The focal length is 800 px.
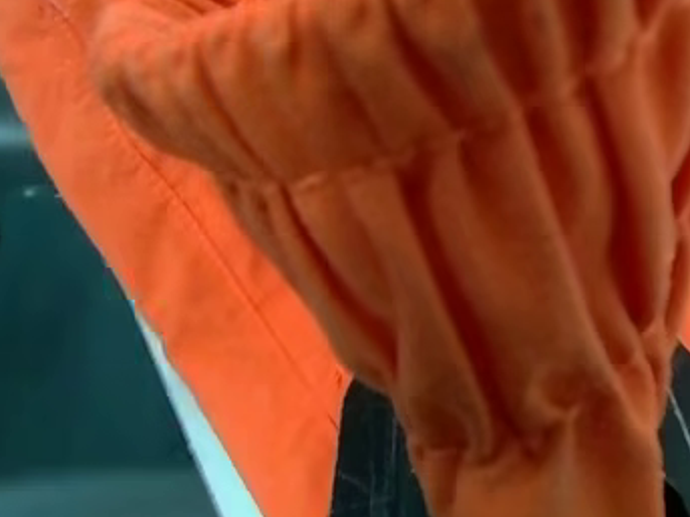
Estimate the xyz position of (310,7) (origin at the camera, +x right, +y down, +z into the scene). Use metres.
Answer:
(-0.003, -0.021, 0.064)

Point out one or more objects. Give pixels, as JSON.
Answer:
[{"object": "gathered waistband", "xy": [509, 226]}]

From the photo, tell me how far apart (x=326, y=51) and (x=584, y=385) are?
0.034 metres

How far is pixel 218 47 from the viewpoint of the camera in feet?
0.226

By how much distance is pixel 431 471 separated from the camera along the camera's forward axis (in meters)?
0.065

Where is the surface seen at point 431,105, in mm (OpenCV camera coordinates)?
(7, -13, 65)

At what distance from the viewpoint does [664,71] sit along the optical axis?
0.213 ft

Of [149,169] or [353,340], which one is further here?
[149,169]

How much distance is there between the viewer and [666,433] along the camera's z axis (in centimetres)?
6.3

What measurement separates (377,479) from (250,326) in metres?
0.106

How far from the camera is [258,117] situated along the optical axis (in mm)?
70

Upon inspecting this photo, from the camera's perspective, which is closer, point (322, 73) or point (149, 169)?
point (322, 73)

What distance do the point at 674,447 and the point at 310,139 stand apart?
4.0cm

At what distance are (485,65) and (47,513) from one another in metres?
0.343

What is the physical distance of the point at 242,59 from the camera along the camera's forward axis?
0.224 ft

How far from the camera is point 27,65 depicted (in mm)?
189

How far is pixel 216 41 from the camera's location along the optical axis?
0.226 ft
